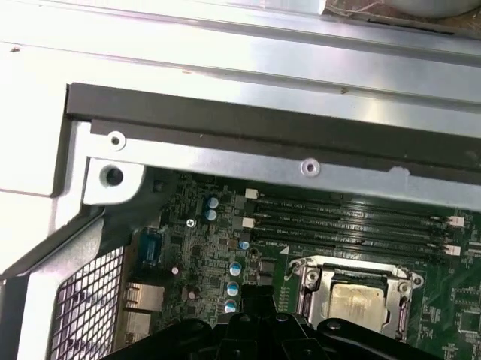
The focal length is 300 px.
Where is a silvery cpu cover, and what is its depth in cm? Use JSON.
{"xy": [320, 295], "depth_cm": 21.7}
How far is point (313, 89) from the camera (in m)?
0.251
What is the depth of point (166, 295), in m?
0.205
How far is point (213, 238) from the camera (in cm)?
22.4
